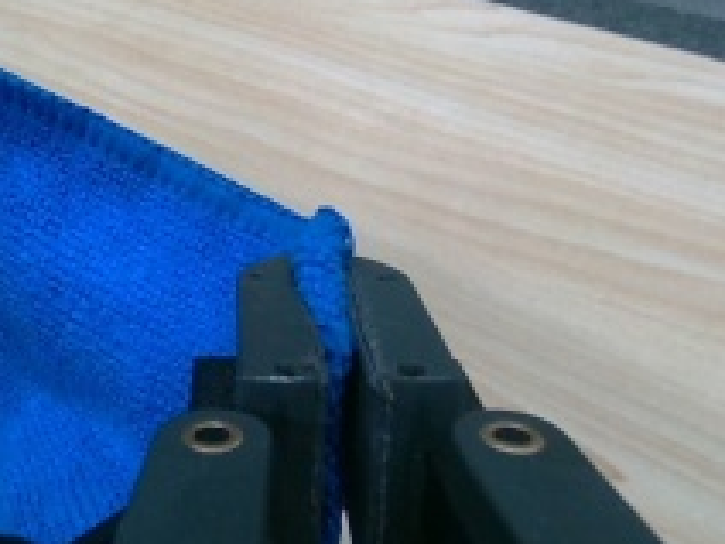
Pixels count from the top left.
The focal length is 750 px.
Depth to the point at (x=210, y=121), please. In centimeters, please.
approx. 30.3 centimeters
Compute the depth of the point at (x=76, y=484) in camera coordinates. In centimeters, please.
approx. 10.1 centimeters
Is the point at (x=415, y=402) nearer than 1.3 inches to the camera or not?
no
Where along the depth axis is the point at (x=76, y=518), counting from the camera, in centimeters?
approx. 9.7 centimeters
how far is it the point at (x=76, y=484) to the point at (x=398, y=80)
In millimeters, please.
approx. 248 millimeters
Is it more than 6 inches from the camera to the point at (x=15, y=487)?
no
